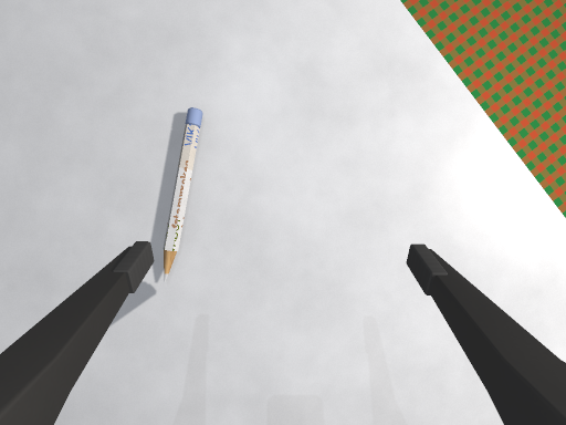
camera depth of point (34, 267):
0.211 m
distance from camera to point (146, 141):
0.216 m
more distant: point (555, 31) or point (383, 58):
point (555, 31)
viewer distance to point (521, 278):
0.221 m
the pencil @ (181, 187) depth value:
0.206 m
